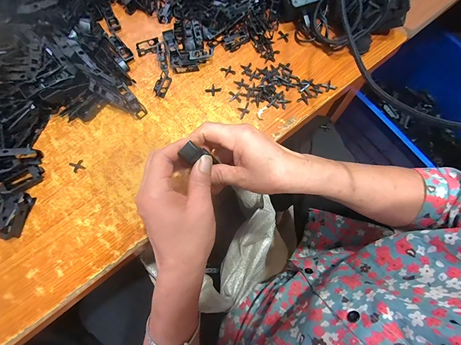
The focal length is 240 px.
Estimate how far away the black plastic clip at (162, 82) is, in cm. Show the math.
Edges: (168, 71), (156, 96)
True size ≈ 4.2 cm
Size in pixels = √((168 - 156)² + (96 - 71)²) = 28 px
Distance from the camera = focal length × true size / size in pixels = 240 × 4.2 / 28 = 36.0 cm
